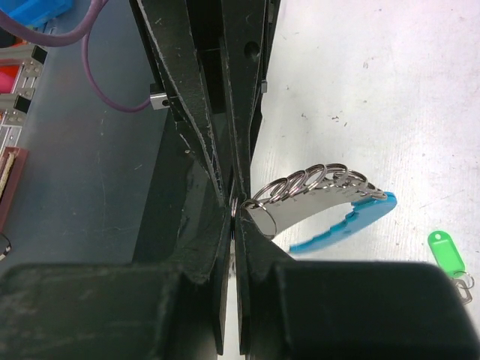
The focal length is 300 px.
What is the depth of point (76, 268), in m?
0.033
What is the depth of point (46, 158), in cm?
57.2
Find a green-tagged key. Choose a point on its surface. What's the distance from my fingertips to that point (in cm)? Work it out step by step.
Where the fingertips would meet: pixel (232, 216), depth: about 14.9 cm
Green-tagged key: pixel (448, 260), depth: about 30.7 cm
Forward = object depth - fingertip depth = 30.7 - 14.9 = 15.8 cm
Right of the fingertips: about 22.4 cm
Down from the fingertips: about 6.7 cm
Straight-line distance = sqrt(forward^2 + right^2 + down^2) = sqrt(15.8^2 + 22.4^2 + 6.7^2) = 28.2 cm
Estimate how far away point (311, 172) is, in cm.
15.9
